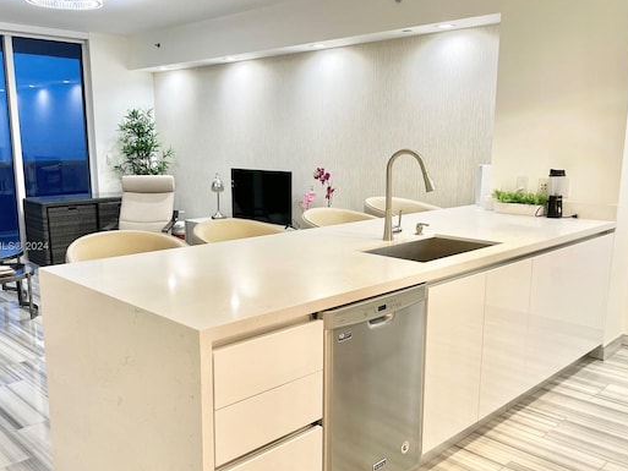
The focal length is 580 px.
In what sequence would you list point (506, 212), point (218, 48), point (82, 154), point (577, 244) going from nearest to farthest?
point (577, 244)
point (506, 212)
point (218, 48)
point (82, 154)

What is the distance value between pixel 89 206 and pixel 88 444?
4738 millimetres

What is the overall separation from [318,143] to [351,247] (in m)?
3.13

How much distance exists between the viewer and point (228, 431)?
1.49 metres

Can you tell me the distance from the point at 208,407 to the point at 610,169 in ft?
9.47

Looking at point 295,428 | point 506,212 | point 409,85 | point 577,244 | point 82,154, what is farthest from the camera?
point 82,154

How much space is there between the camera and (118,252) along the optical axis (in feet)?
9.24

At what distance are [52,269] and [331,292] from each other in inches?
40.3

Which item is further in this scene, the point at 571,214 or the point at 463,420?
the point at 571,214

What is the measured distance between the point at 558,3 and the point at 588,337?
6.32 ft

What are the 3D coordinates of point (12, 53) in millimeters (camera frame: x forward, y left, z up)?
(6289, 3309, 2005)

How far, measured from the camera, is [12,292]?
4993 millimetres

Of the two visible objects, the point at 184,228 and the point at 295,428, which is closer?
the point at 295,428

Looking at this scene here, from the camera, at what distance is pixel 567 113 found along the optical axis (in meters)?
3.53

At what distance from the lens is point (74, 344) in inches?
75.2

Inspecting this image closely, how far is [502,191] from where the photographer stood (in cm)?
388

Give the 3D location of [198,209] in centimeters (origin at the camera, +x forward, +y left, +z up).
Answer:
(689, 137, 31)

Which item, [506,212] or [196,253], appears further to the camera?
[506,212]

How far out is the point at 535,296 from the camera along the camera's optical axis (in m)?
2.78

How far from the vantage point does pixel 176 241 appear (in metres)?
2.86

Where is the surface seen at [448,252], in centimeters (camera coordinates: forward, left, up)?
(286, -65, -8)

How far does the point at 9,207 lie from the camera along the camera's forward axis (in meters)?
6.48

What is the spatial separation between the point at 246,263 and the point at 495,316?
1100 mm
